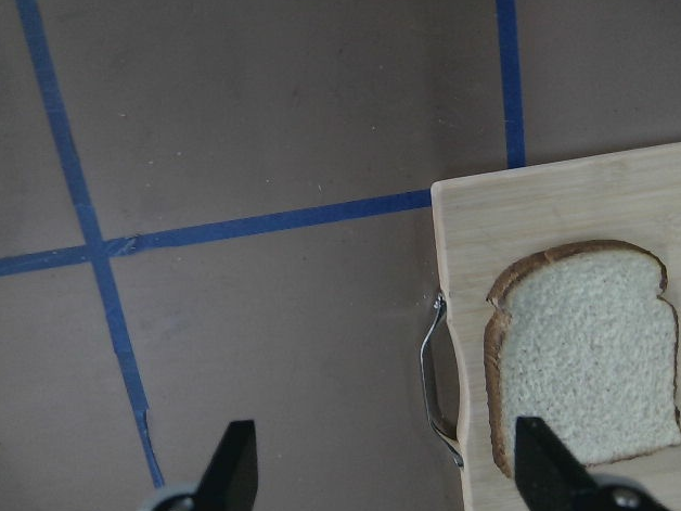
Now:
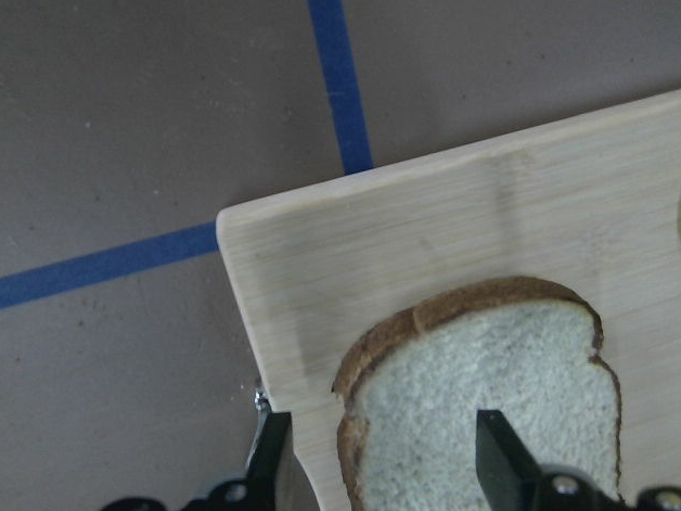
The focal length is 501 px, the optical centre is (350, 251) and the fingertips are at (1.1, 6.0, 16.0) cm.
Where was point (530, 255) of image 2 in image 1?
[622, 227]
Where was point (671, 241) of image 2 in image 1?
out of view
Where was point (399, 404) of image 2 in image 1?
[531, 308]
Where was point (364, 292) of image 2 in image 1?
[515, 237]
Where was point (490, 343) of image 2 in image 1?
[592, 276]
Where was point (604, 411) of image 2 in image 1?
[666, 336]
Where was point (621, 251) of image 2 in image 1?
out of view
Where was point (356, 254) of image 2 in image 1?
[514, 213]
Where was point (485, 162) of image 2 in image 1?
[597, 165]
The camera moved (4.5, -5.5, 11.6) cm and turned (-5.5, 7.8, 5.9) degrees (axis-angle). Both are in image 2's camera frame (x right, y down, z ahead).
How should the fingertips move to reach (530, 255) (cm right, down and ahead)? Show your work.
Match in image 1: (622, 227)
Lens distortion: small
With the camera's turn undone = (622, 227) rotated by (5.5, -7.8, -5.9) degrees = (536, 158)
Disparity in y = 158 - 255 = -97 px
Pixels from centre = 158 - 251 = -93 px
Depth = (focal length · move down - pixels from centre · move ahead) / disparity = (501 · (-5.5) - (-93) · 11.6) / (-97) = (-2755.5 - (-1078.8)) / (-97) = -1676.7 / (-97) = 17.3 cm
Right of the camera = (x - centre x) · depth / focal length = (530 - 350) · 17.3 / 501 = 6.2 cm
Down from the camera = (y - centre y) · depth / focal length = (255 - 251) · 17.3 / 501 = 0.1 cm
From the fingertips = (right, down, depth) - fingertips = (6.2, 0.1, 17.3) - (1.1, 6.0, 16.0) = (5.1, -5.9, 1.3) cm
Between the fingers? no
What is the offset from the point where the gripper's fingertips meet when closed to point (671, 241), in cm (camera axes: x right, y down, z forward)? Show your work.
Match in image 1: out of view, so can't triangulate
Estimated depth ≈ 18.1 cm
Right of the camera = (x - centre x) · depth / focal length = (671 - 350) · 18.1 / 501 = 11.6 cm
Down from the camera = (y - centre y) · depth / focal length = (241 - 251) · 18.1 / 501 = -0.4 cm
From the fingertips = (right, down, depth) - fingertips = (11.6, -0.4, 18.1) - (1.1, 6.0, 16.0) = (10.5, -6.4, 2.1) cm
Between the fingers? no
